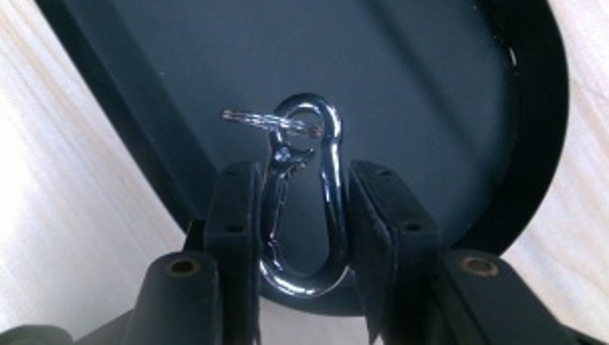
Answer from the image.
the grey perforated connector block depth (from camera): Not in view.
tray (x, y): (404, 51)
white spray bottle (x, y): White spray bottle not visible.
lens-to-spot at pixel (93, 174) distance: 7.1 in.
can see the clip: True.
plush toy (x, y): Not in the image.
estimated depth of the spot at pixel (319, 200): 7.5 in.
